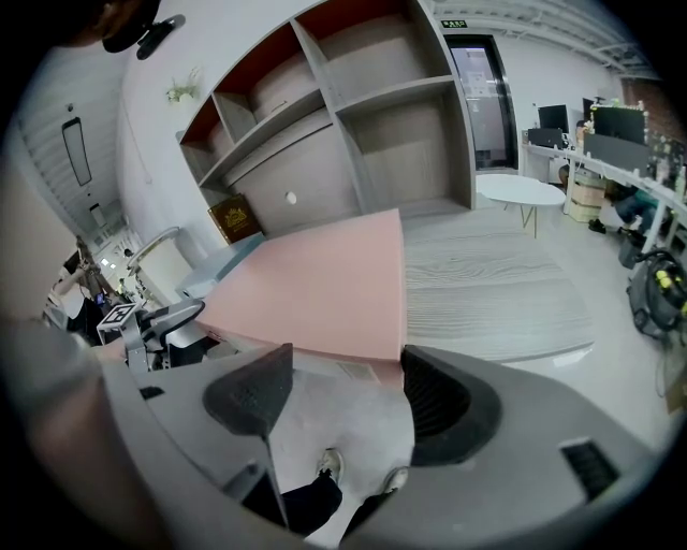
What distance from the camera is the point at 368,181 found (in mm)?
425

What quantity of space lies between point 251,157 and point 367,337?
692mm

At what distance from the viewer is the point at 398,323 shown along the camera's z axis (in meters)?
0.101

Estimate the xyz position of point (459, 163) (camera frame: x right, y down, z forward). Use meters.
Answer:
(0.262, -0.247, 0.293)

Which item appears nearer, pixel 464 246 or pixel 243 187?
pixel 464 246

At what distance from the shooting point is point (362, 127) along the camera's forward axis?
351mm

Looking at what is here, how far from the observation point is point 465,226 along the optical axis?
25.6 cm

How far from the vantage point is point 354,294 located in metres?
0.125

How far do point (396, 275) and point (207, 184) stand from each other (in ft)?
2.667

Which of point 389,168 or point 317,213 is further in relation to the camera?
point 317,213

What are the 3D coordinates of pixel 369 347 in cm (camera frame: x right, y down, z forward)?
(1.4, 5.0, 9.6)

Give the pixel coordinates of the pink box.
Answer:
[321, 289]

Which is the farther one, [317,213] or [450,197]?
[317,213]

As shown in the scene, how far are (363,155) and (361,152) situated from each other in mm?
15

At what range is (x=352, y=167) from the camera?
322mm

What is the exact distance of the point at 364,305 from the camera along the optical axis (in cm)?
11.7

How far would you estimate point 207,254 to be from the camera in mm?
1096

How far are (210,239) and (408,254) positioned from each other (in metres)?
1.289
